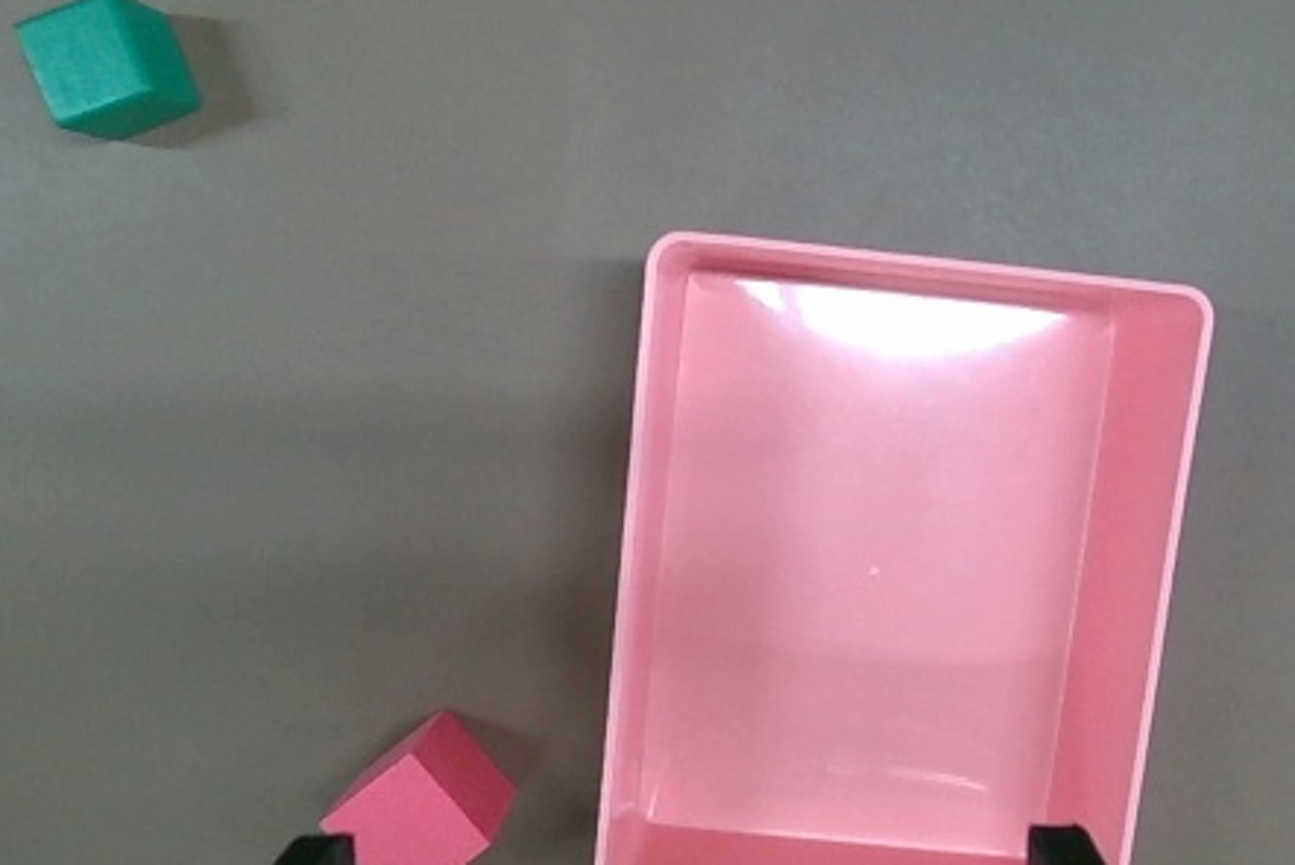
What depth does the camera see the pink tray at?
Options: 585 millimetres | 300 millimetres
585 millimetres
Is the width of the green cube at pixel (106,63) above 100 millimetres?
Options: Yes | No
No
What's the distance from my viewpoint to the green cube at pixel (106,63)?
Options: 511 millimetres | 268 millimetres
511 millimetres
